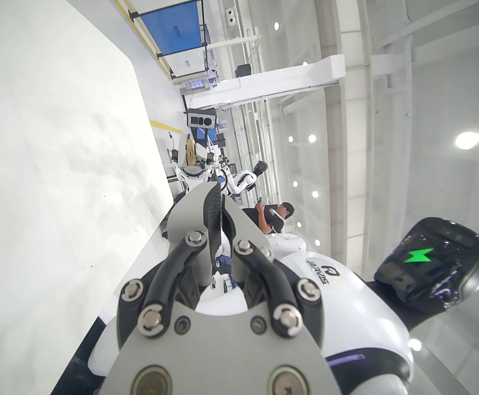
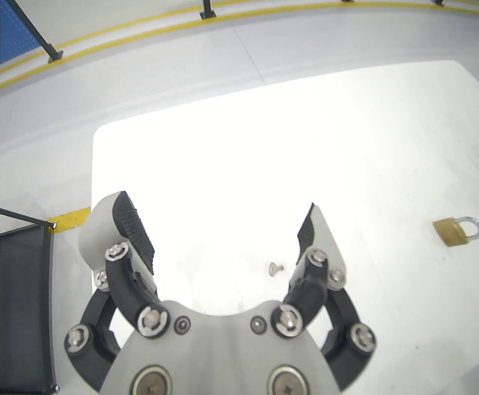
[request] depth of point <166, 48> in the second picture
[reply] ~1437 millimetres
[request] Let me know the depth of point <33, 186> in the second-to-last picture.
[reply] ~219 millimetres
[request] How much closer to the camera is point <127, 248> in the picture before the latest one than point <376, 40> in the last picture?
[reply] 998 millimetres
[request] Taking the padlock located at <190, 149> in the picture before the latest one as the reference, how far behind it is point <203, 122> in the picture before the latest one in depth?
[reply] ~100 millimetres
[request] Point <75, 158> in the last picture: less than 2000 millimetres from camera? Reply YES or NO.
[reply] YES
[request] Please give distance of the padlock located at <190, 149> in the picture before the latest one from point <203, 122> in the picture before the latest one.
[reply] ~133 millimetres
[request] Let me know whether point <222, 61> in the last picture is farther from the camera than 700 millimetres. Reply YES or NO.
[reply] YES
